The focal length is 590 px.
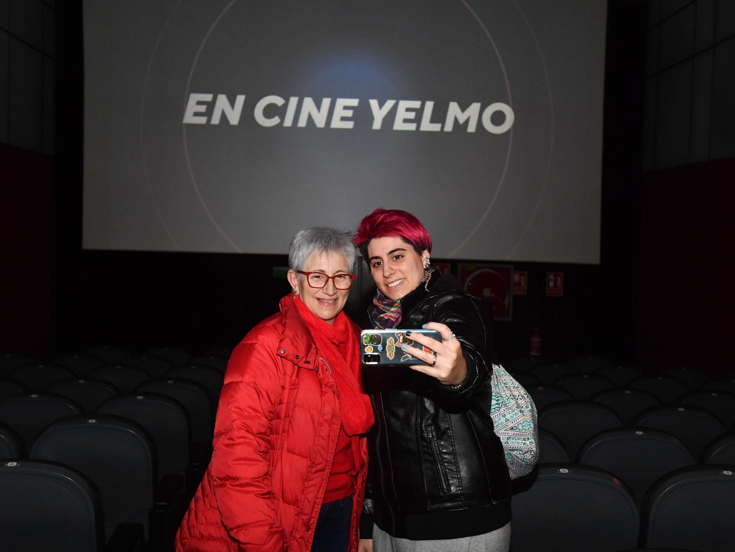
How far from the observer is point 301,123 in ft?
23.5

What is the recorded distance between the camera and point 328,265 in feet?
5.74

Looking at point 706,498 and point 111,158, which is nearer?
point 706,498

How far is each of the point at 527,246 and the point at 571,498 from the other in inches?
218

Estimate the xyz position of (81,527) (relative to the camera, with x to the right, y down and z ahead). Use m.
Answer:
(-0.97, 0.85, 2.02)

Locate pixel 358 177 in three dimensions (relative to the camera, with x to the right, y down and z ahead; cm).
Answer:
(-10, -120, 718)

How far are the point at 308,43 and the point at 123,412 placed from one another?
5.15m

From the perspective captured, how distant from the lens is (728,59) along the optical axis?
779 cm

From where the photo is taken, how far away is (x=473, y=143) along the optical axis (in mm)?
7147

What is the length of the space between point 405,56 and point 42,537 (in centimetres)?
628

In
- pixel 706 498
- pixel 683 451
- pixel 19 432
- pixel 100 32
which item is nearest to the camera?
pixel 706 498

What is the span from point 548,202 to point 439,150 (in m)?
1.46

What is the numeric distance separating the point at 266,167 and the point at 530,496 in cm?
586

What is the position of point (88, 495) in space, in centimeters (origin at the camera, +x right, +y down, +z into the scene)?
(-93, 73, 199)

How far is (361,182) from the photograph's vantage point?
23.5ft

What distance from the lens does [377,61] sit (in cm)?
705

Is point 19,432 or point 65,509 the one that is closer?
point 65,509

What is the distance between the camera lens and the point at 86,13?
6.91m

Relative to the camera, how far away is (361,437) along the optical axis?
175 centimetres

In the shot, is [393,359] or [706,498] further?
[706,498]

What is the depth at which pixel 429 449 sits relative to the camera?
147 cm

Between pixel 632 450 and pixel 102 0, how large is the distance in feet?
23.7

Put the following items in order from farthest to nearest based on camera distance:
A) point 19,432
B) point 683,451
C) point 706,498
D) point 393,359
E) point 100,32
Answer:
point 100,32 → point 19,432 → point 683,451 → point 706,498 → point 393,359
